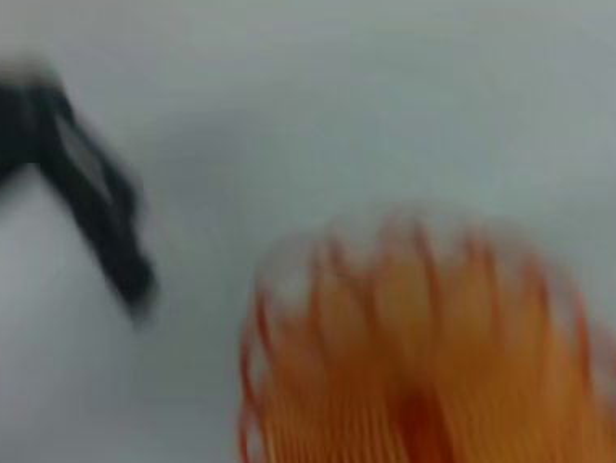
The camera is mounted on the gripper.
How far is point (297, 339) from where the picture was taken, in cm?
About 35.7 cm
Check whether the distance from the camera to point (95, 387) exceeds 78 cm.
Nope
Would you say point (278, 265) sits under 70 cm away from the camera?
Yep
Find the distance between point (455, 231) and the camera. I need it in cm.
About 39.4 cm
